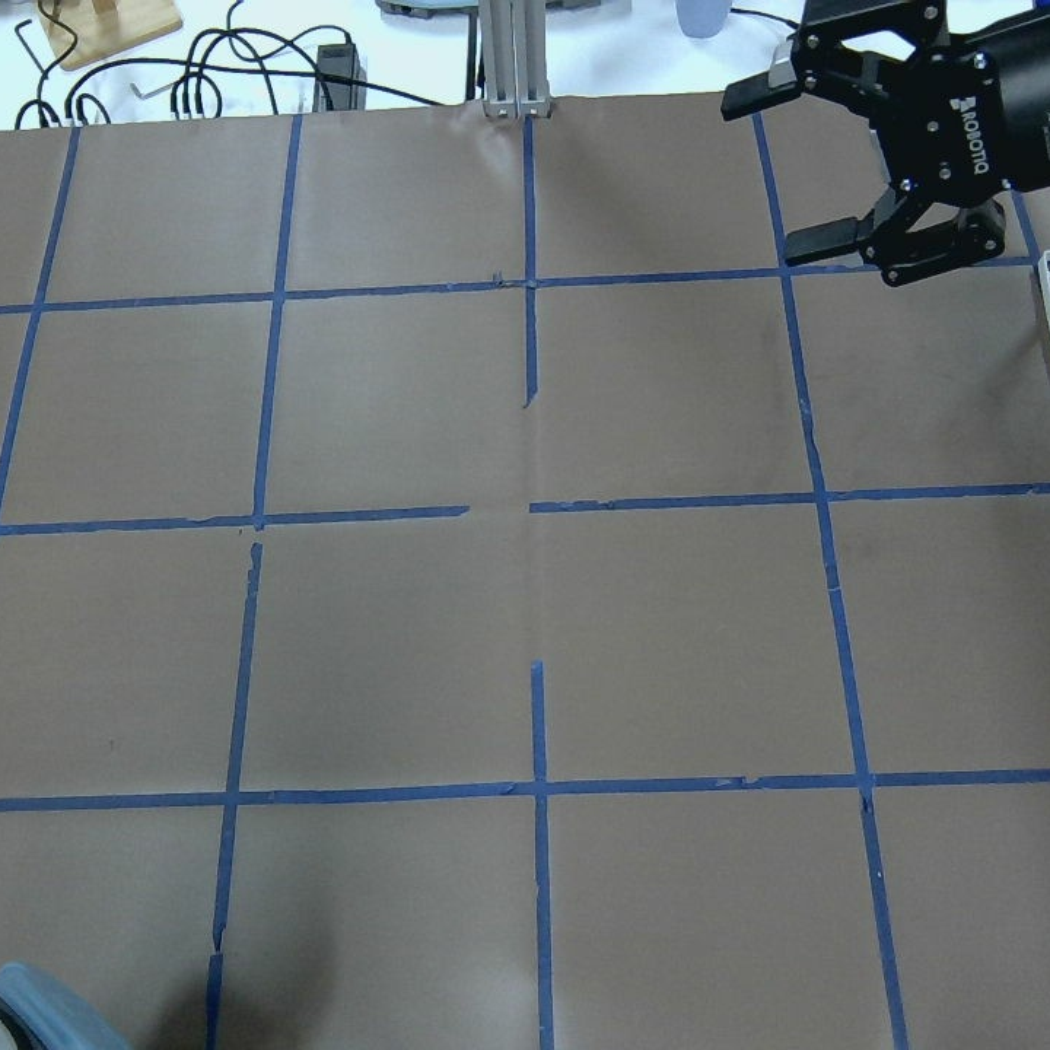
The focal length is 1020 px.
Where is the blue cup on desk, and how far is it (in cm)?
(697, 18), 118.7 cm
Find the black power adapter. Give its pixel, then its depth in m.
(340, 82), 1.181 m
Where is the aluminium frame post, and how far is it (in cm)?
(514, 32), 97.1 cm
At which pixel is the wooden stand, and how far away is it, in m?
(79, 32), 1.253 m
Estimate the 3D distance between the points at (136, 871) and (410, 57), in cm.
95.0
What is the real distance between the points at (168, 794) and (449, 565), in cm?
28.8
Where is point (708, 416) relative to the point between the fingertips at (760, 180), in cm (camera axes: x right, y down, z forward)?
4.9, 7.8, 39.3
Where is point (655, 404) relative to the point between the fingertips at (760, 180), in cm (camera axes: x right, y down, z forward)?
0.3, 6.7, 40.0
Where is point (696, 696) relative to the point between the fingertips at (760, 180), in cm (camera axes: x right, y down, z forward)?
2.0, 31.1, 28.8
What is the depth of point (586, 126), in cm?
105.5
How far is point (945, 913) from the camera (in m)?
0.734
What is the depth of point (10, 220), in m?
1.048
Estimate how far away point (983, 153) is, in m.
0.461
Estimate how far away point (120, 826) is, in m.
0.793
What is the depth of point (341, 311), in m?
0.984
